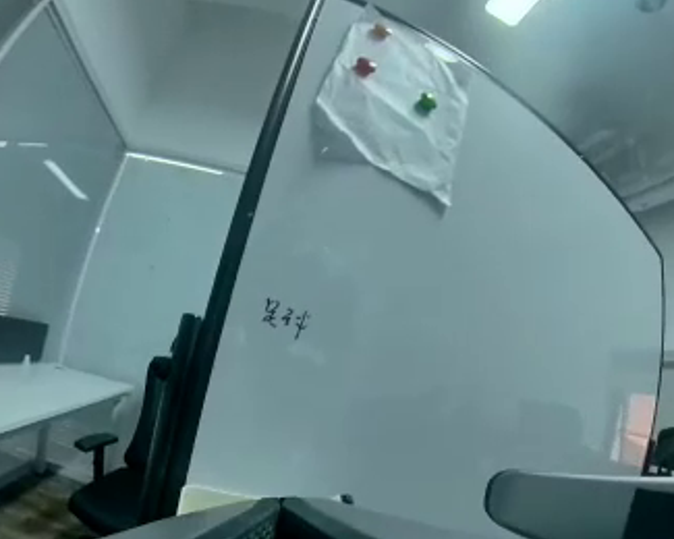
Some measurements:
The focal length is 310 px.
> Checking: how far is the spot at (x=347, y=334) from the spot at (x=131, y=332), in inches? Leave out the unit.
72.6
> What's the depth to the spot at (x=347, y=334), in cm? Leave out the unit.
32.5
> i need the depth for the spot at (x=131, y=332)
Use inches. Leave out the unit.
64.5
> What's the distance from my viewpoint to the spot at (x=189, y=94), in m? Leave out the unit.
2.074
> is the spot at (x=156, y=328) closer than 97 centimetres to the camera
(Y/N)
N
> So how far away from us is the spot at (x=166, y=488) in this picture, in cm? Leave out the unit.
21.5
